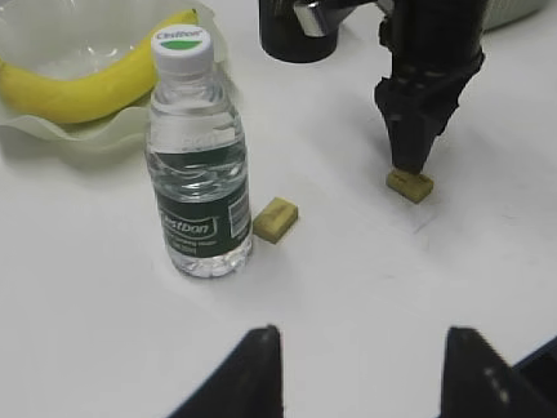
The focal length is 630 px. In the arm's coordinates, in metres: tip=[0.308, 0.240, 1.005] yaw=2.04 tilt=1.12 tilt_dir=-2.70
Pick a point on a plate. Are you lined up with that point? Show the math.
Plate: at (31, 128)
Spot straight below the gripper: below the picture
Gap right in the picture ≈ -0.229 m
Gap up in the picture ≈ 0.309 m
Picture right, in the arm's axes = (cos(yaw), sin(yaw)) = (cos(2.04), sin(2.04)) = (-0.452, 0.892)
Picture up, in the arm's axes = (-sin(yaw), cos(yaw)) = (-0.892, -0.452)
Move = gap right · picture right + gap up · picture up = -0.229 · (-0.452, 0.892) + 0.309 · (-0.892, -0.452) = (-0.172, -0.344) m
Goal = tip + move = (0.308, 0.240) + (-0.172, -0.344) = (0.136, -0.104) m
Distance to move = √((-0.172)² + (-0.344)²) = 0.385 m
Lined up (within 0.02 m)? 0.385 ≥ 0.02, so no
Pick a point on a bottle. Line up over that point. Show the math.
Bottle: at (197, 161)
Spot straight below the gripper: below the picture
Gap right in the picture ≈ -0.080 m
Gap up in the picture ≈ 0.204 m
Picture right, in the arm's axes = (cos(yaw), sin(yaw)) = (cos(2.04), sin(2.04)) = (-0.452, 0.892)
Picture up, in the arm's axes = (-sin(yaw), cos(yaw)) = (-0.892, -0.452)
Move = gap right · picture right + gap up · picture up = -0.080 · (-0.452, 0.892) + 0.204 · (-0.892, -0.452) = (-0.146, -0.164) m
Goal = tip + move = (0.308, 0.240) + (-0.146, -0.164) = (0.162, 0.076) m
Distance to move = √((-0.146)² + (-0.164)²) = 0.220 m
Lined up to begin with (within 0.02 m)? 0.220 ≥ 0.02, so no
